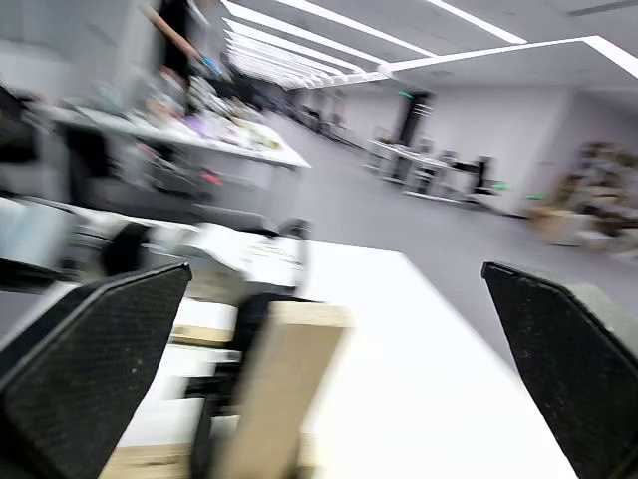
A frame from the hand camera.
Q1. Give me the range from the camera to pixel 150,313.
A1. 3.0 in.

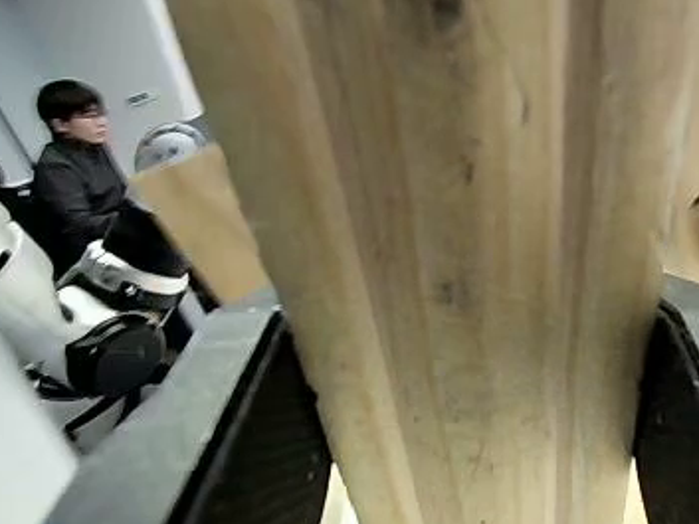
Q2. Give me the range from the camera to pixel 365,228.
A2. 2.4 in.

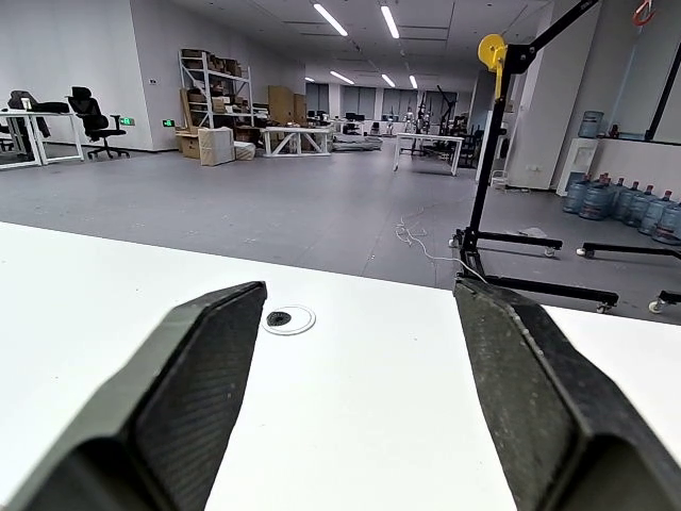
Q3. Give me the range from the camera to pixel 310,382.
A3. 11.3 in.

